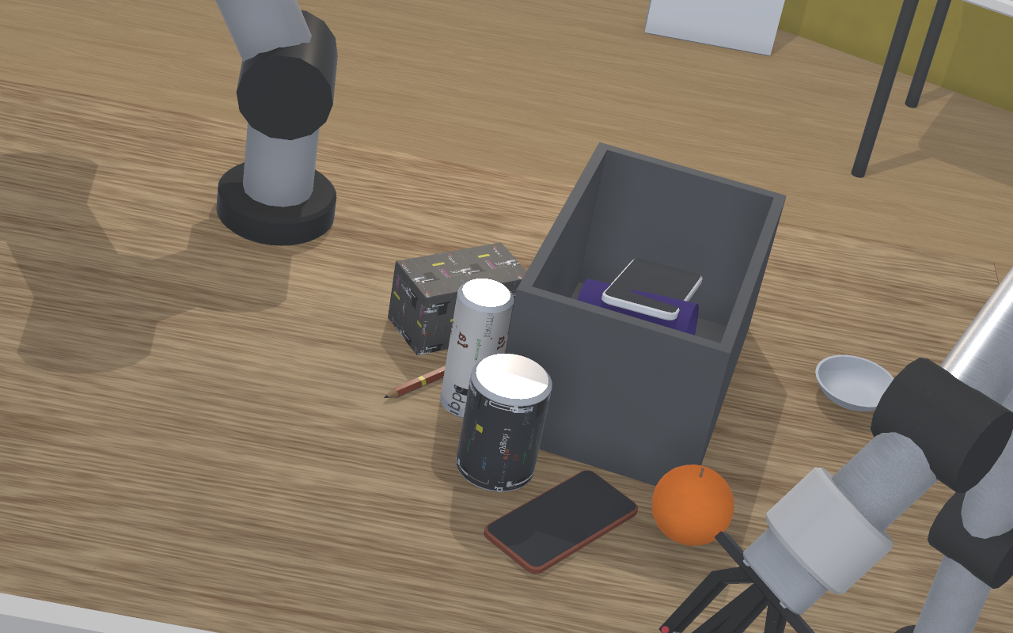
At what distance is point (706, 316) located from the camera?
1.943 meters

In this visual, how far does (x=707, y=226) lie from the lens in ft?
6.182

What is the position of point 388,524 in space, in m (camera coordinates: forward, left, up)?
(1.614, 0.105, -0.185)

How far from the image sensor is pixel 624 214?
190.6cm

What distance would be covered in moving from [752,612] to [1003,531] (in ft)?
1.311

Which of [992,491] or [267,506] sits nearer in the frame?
[992,491]

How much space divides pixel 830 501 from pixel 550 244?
679 mm

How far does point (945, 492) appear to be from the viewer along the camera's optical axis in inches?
69.75

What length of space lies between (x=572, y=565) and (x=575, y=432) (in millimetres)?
150

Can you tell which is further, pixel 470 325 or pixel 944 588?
pixel 470 325

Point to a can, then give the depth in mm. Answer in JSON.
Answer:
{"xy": [503, 422], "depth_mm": 1619}

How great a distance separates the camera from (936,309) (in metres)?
2.036

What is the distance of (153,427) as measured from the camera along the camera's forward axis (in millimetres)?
1672

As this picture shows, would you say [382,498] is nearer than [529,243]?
Yes

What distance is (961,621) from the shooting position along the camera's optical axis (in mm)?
1482

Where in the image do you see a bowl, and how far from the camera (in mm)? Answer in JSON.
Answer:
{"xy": [852, 381], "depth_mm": 1892}

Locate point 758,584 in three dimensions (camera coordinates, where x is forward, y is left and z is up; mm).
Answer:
(1104, -153, -163)

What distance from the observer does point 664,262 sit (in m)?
1.923

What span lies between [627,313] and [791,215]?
183.9cm
